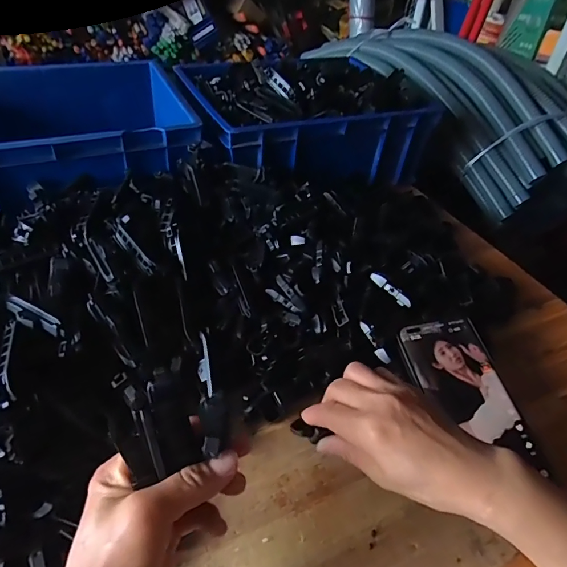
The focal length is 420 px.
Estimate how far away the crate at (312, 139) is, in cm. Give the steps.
Edge pixels: (173, 71), (439, 122)
True size parallel to the image plane ~ 42.3 cm
Apparent size = sqrt((439 - 173)**2 + (122 - 71)**2) = 271 px
Distance = focal length * true size / apparent size = 420 * 42.3 / 271 = 65.6 cm
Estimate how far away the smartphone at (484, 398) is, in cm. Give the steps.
Edge pixels: (461, 318), (546, 477)
True size parallel to the image plane ~ 15.7 cm
Apparent size = sqrt((546 - 461)**2 + (477 - 318)**2) = 180 px
Distance = focal length * true size / apparent size = 420 * 15.7 / 180 = 36.6 cm
